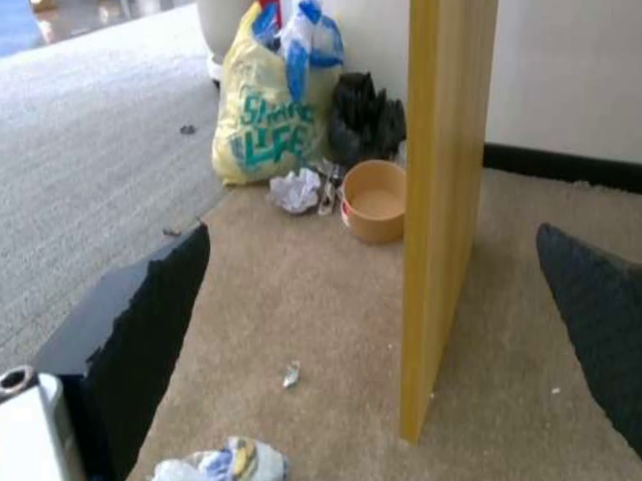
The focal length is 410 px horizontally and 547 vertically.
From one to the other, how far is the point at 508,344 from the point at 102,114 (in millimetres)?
1492

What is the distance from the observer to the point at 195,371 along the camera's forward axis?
1.962ft

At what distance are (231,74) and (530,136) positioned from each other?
2.286 ft

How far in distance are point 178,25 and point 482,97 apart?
267.7cm

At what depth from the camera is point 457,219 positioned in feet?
1.69

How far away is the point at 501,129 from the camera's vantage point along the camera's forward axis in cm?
90.5

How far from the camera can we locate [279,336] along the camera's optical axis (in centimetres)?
63.2

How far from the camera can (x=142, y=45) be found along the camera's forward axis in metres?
2.40

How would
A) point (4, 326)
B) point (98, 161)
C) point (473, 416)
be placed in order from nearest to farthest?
point (473, 416) → point (4, 326) → point (98, 161)

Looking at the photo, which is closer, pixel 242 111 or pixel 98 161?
pixel 242 111

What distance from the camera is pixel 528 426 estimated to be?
1.571 ft

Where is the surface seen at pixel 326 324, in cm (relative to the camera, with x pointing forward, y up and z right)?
(63.9, -9.9, 1.0)

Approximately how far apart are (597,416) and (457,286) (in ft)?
0.71

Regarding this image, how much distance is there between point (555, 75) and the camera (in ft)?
2.67

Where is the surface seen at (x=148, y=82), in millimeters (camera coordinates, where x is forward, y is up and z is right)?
(1783, 515, -747)

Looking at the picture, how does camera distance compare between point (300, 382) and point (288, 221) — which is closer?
point (300, 382)

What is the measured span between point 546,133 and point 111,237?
96.8 centimetres

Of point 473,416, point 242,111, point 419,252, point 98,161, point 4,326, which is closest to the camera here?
point 419,252

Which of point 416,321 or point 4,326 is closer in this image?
point 416,321

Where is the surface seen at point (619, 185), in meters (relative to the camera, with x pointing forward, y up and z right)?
(0.821, 0.088, 0.639)

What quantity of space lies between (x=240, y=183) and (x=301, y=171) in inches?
7.11

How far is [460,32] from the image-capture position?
0.37 m

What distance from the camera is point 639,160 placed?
0.80 metres
